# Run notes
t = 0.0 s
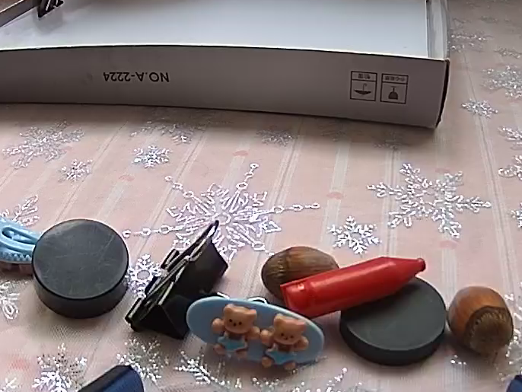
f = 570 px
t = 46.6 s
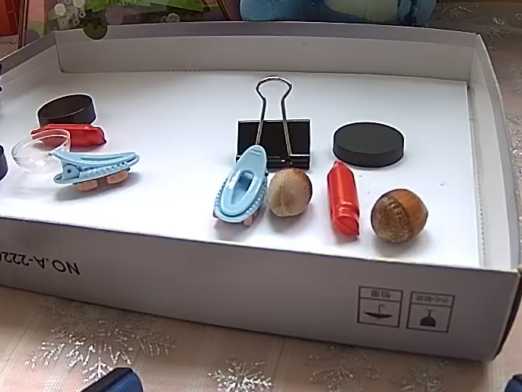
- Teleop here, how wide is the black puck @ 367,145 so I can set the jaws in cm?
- 3.2 cm
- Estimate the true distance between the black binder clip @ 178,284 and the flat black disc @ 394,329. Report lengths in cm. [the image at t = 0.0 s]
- 6.7 cm
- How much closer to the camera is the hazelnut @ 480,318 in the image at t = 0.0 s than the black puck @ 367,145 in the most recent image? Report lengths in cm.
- 9.5 cm
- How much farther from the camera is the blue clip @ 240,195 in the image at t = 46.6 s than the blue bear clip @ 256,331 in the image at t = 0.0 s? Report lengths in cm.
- 6.2 cm
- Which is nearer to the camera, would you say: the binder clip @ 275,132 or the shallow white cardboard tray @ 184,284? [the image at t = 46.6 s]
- the shallow white cardboard tray
